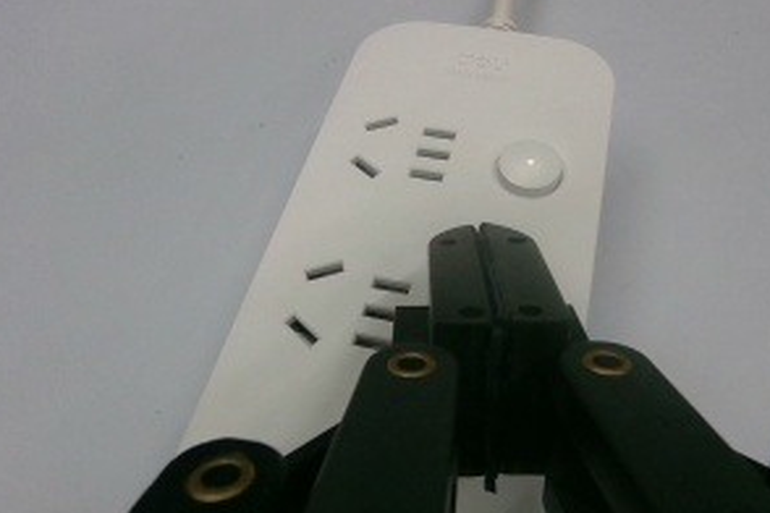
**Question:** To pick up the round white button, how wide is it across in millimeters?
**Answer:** Around 16 mm

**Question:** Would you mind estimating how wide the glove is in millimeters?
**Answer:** Not in the image

